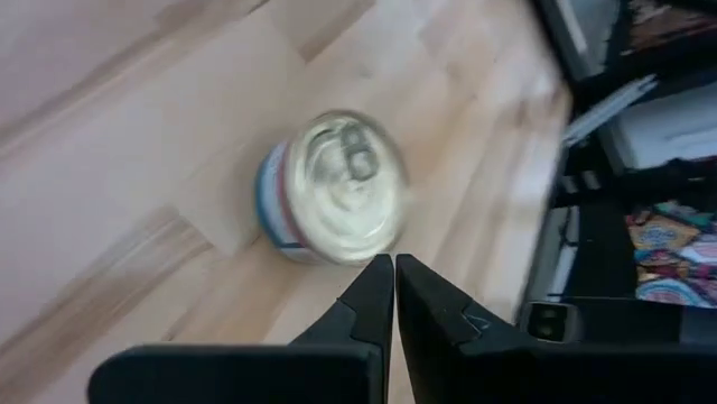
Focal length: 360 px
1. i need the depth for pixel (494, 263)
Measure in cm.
36 centimetres
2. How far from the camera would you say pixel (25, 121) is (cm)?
14 centimetres
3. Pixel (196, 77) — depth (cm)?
19 centimetres
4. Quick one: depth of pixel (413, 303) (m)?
0.08 metres
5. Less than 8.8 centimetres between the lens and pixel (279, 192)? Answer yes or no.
no
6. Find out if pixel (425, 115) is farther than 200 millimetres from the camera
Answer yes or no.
yes
